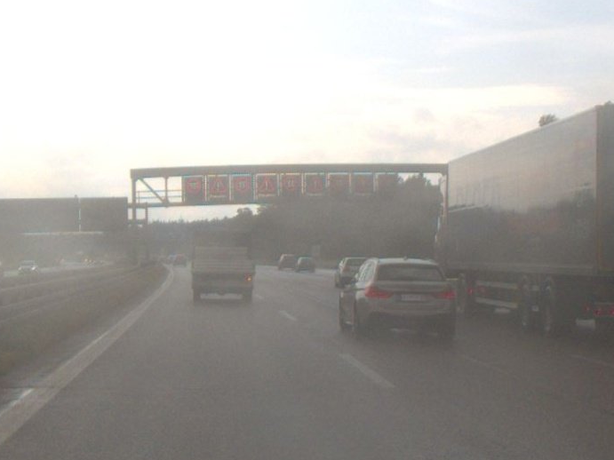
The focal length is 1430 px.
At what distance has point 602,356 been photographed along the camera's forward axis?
78.3 ft

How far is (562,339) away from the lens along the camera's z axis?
2407 cm

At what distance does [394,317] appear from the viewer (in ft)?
80.9

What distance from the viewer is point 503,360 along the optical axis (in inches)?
968

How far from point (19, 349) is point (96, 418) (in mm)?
7225

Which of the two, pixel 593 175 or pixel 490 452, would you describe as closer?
pixel 490 452

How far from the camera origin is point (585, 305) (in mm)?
24049

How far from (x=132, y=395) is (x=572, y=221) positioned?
1035cm

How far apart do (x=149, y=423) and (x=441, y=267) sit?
1199 centimetres

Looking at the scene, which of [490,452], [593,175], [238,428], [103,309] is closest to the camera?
[490,452]

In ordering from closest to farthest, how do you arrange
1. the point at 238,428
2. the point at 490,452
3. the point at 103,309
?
the point at 490,452 → the point at 238,428 → the point at 103,309

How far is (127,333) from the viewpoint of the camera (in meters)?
28.3

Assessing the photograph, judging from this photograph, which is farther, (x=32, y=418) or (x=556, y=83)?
(x=556, y=83)

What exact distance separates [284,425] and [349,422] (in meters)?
0.66

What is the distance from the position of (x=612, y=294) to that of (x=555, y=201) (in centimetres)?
174

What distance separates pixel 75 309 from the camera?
108 ft

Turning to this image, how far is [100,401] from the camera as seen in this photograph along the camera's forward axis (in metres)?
15.1

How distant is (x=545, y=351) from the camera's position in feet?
78.9

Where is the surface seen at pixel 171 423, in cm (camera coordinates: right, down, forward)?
(-126, 172, 1332)

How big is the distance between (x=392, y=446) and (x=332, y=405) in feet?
10.3

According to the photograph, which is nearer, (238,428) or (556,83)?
(238,428)

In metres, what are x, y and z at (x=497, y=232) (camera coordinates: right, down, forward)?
(3.16, 0.03, 24.08)

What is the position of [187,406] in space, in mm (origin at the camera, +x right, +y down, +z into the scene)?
(-1257, 1768, 15029)
